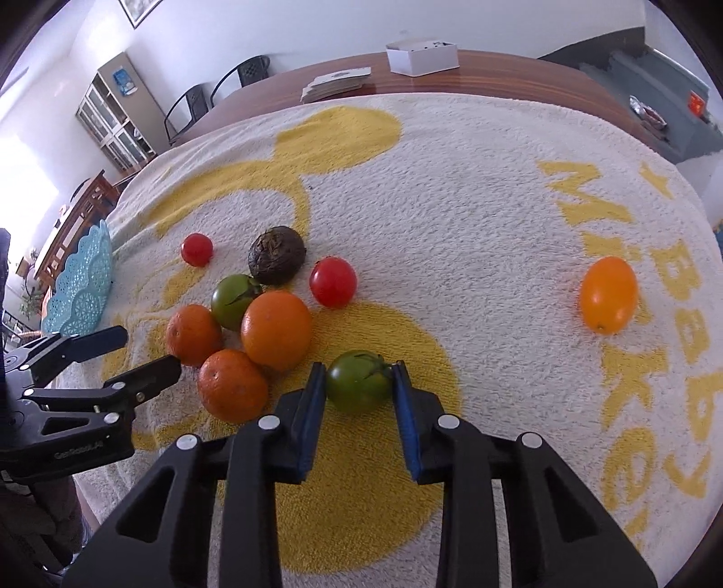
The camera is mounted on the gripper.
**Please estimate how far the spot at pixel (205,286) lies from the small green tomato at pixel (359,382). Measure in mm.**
Approximately 154 mm.

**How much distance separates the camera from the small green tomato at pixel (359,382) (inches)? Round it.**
Approximately 4 in.

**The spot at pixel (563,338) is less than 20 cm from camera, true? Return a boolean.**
True

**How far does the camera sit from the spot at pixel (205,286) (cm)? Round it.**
Approximately 19 cm.

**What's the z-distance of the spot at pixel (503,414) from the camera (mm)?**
Approximately 107 mm.

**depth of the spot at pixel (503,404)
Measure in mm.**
Approximately 109 mm.

